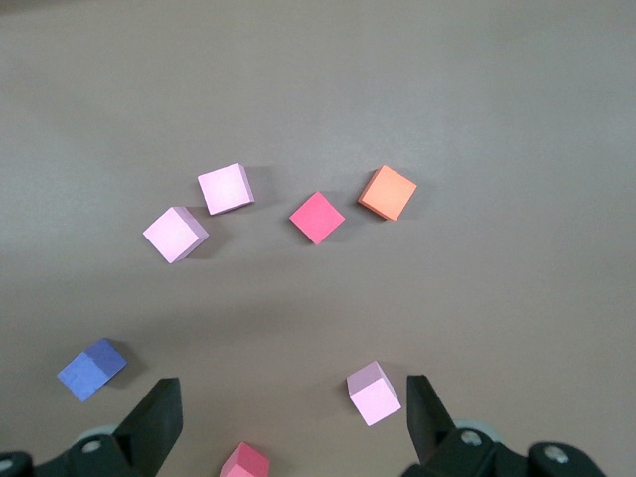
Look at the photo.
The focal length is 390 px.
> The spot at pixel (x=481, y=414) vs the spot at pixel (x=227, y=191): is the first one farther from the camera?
yes
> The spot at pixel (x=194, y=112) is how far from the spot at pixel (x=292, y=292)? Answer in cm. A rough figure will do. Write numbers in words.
thirty-three centimetres
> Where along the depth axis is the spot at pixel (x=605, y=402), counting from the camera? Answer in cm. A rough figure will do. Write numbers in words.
sixty-eight centimetres
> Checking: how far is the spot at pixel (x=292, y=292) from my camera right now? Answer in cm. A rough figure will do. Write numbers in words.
sixty-four centimetres
